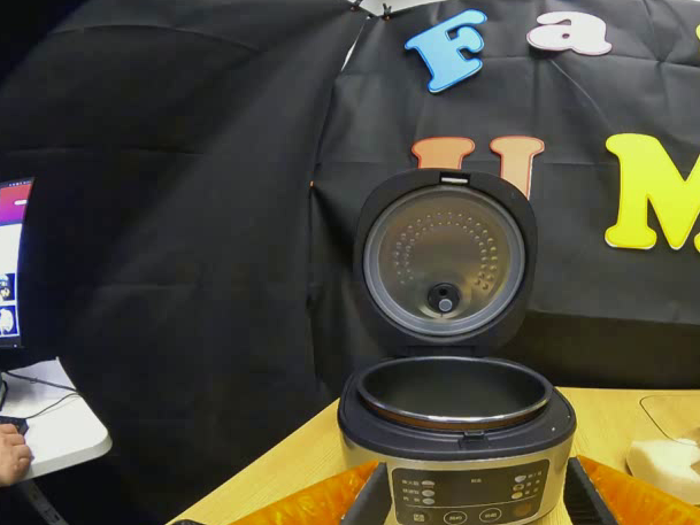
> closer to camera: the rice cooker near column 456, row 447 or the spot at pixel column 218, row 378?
The rice cooker near column 456, row 447.
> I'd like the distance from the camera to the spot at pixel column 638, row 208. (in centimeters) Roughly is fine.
About 53 cm.
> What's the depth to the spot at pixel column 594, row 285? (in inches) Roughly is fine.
About 23 in.
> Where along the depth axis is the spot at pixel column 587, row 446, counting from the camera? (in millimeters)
About 351 mm.
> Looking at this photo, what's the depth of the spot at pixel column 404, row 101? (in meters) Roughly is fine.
About 0.89 m.
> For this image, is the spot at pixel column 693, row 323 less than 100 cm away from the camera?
Yes.
